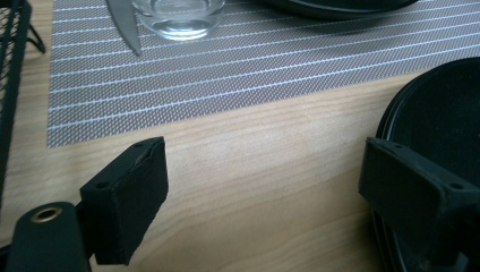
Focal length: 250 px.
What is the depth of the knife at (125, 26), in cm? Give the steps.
Actual size ~ 1.4 cm
Edges: (118, 29), (136, 23)
Size in the image = sqrt((136 - 118)**2 + (29 - 23)**2) = 19 px
Depth = focal length * actual size / size in the image = 250 * 1.4 / 19 = 18.4 cm
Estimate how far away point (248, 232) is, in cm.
12.0
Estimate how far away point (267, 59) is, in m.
0.18
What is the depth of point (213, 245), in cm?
11.6
